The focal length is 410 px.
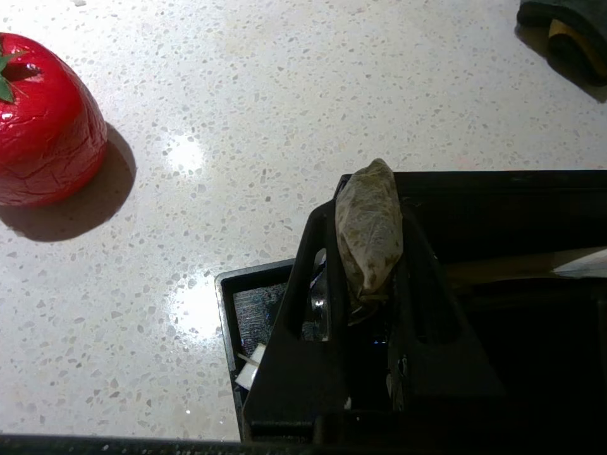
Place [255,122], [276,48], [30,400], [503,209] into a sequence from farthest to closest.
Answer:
[276,48], [255,122], [30,400], [503,209]

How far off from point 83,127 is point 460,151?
0.21 meters

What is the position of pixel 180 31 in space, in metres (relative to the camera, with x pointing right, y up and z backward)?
(-0.084, 0.134, -0.283)

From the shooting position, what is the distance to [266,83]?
0.875 ft

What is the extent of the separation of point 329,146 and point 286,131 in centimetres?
2.8

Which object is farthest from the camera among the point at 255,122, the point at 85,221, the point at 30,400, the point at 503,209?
the point at 255,122

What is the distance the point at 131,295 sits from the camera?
0.692ft

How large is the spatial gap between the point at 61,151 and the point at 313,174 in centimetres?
12.6

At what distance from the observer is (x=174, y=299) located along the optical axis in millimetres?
211

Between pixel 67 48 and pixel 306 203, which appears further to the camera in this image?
pixel 67 48

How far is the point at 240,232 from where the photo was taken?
0.23 meters

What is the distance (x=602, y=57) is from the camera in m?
0.26

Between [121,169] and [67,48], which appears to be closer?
[121,169]

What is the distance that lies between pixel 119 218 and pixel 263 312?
0.319ft

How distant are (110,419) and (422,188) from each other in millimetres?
171

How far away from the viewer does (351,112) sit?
0.848 ft

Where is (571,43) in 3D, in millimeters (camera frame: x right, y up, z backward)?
(183, 126, -266)

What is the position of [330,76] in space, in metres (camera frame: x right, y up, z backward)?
(0.018, 0.101, -0.270)

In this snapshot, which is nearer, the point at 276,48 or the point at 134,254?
the point at 134,254

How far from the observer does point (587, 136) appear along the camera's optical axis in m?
0.26

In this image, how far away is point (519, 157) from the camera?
0.25m

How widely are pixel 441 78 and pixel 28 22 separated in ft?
0.92

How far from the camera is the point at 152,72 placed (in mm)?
269
